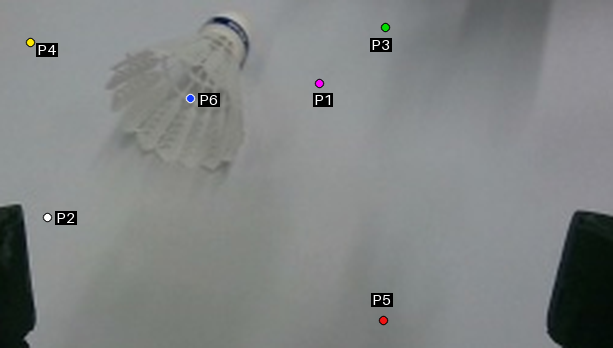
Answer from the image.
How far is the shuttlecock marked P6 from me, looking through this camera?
26.7 cm
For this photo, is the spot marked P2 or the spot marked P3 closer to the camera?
the spot marked P2
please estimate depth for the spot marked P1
27.1 cm
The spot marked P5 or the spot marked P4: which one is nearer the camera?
the spot marked P5
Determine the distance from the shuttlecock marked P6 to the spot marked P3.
10.9 cm
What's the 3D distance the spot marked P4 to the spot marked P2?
11.8 cm
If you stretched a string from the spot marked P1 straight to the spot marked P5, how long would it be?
12.1 cm
